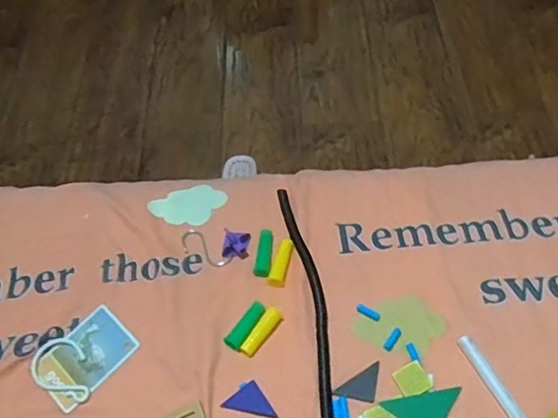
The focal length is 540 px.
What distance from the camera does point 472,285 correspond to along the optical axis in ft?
2.00

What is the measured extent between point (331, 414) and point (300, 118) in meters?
0.95

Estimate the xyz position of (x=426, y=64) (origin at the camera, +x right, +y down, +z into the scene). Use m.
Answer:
(0.395, -0.388, 1.452)

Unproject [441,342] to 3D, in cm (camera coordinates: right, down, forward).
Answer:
(17.2, 14.2, 57.6)

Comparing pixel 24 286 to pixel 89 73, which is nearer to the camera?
pixel 24 286

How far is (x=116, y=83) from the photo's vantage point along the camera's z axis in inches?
58.63

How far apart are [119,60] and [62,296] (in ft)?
3.47

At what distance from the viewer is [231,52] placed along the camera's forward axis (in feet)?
5.02

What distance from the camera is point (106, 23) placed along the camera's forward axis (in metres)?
1.64

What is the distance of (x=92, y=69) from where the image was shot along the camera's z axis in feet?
5.02

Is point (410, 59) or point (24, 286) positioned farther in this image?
point (410, 59)

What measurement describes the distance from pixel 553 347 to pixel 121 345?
46.2 centimetres

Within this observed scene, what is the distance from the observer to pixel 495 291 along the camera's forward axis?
1.981 feet

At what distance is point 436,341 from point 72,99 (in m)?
1.24

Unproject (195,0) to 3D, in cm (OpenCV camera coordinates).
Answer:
(-25.4, -63.8, 165.8)

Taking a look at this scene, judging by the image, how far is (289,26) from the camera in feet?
5.16

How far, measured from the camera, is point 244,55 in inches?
59.71

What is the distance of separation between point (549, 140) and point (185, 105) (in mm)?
901

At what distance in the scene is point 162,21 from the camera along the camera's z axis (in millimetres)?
1615

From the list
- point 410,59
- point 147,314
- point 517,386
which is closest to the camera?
point 517,386

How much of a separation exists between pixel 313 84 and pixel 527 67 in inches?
21.79

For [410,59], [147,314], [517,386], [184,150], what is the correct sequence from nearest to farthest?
[517,386]
[147,314]
[184,150]
[410,59]
